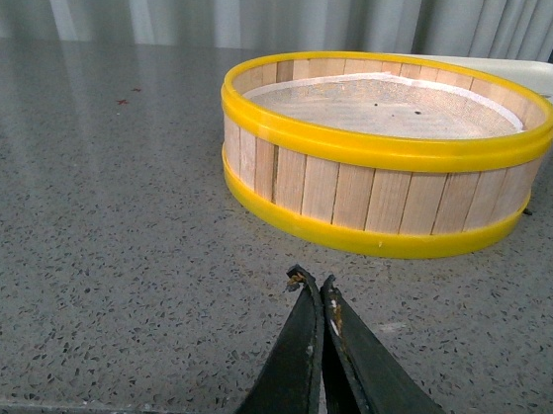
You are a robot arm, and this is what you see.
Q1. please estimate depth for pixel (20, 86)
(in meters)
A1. 0.464 meters

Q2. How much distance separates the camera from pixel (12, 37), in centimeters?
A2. 72.5 centimeters

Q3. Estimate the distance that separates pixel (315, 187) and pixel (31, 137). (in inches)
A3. 10.5 inches

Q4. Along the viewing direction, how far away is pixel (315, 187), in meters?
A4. 0.206 meters

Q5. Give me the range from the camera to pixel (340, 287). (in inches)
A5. 7.6 inches

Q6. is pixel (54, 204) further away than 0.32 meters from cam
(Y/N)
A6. N

